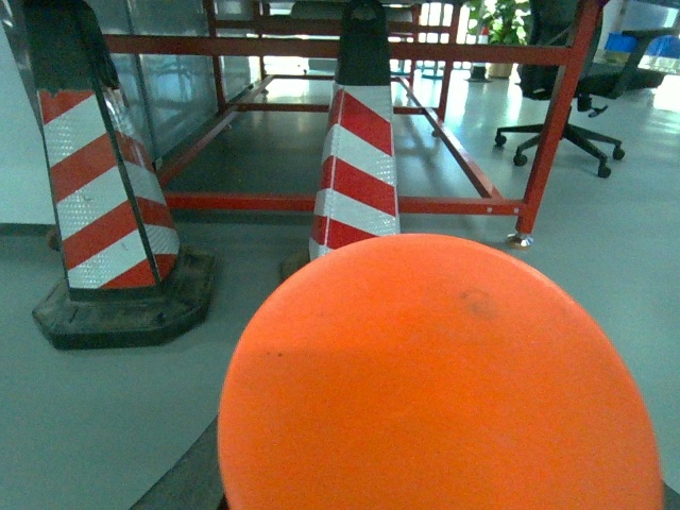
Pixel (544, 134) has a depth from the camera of 118.8 cm.
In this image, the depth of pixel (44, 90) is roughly 77.5 cm.
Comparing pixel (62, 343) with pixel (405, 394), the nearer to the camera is pixel (405, 394).
